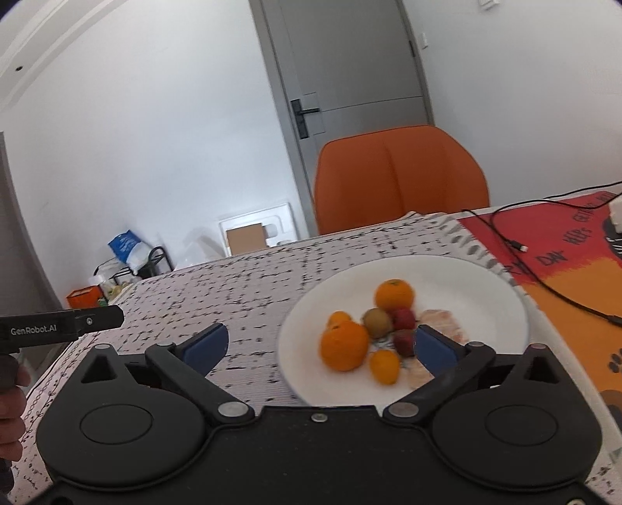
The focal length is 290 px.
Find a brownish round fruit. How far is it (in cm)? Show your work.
Position in the image: (376, 319)
Edges: (369, 310), (386, 334)
Span in the image = sqrt((386 - 369)^2 + (334 - 310)^2) = 29 px
Actual span: about 2.6 cm
Depth = focal length * actual span / span in the image = 290 * 2.6 / 29 = 26.0 cm
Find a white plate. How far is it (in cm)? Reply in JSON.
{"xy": [482, 302], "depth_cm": 22.7}
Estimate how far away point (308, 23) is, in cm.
125.9
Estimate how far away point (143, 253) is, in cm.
169.4
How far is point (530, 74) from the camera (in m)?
0.575
